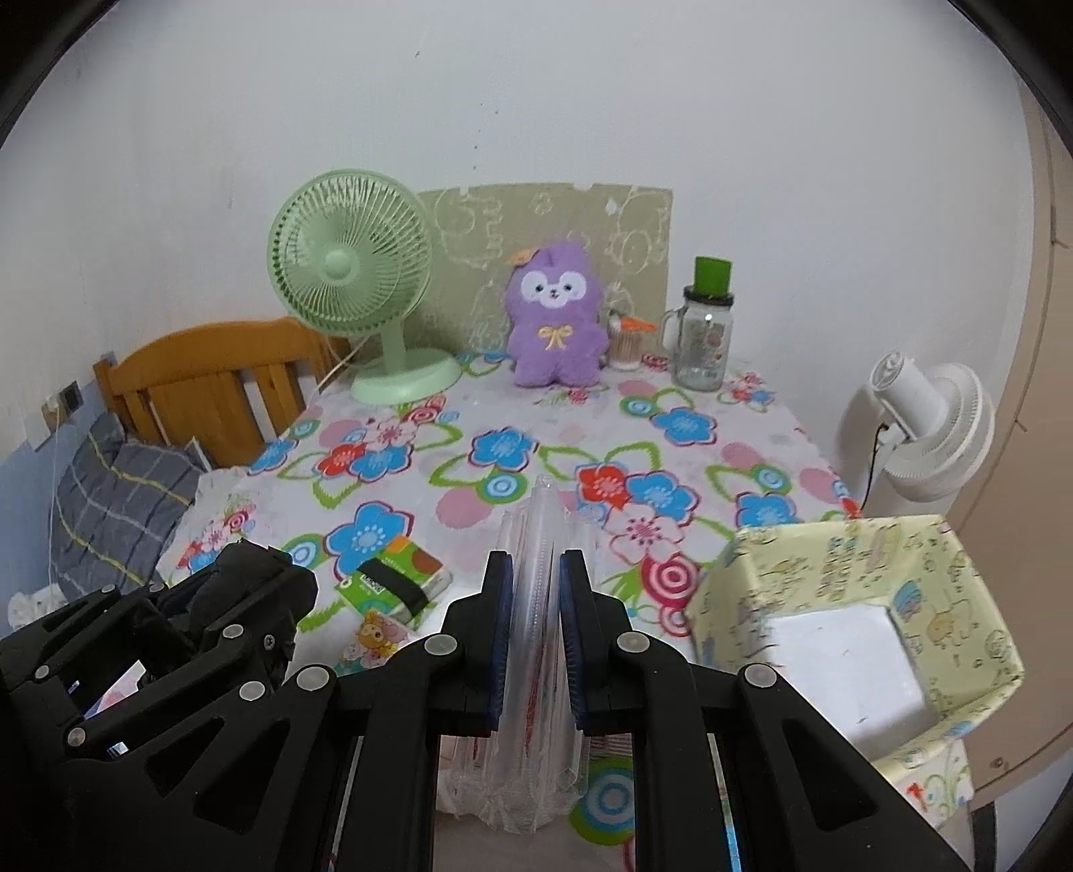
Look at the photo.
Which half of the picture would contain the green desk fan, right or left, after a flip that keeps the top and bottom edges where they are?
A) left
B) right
B) right
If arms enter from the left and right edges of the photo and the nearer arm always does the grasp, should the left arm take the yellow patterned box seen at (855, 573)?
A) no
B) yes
A) no
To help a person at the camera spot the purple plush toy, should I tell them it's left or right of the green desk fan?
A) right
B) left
A) right
